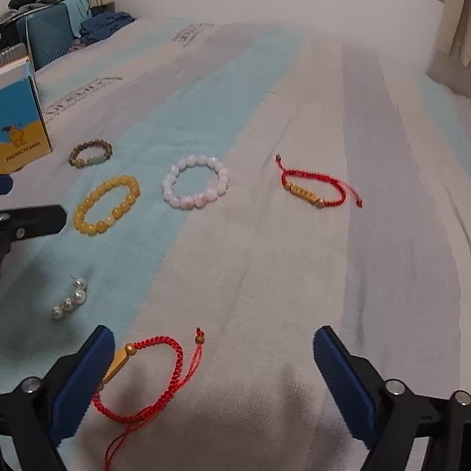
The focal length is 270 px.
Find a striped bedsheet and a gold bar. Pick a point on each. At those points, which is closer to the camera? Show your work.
Striped bedsheet: pixel (435, 281), depth ≈ 20.4 cm
Gold bar: pixel (298, 191), depth ≈ 25.6 cm
Compare the depths: 20.4 < 25.6
Closer to the camera: striped bedsheet
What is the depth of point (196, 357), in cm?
17.2
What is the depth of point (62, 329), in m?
0.18
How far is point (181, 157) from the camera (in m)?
0.29
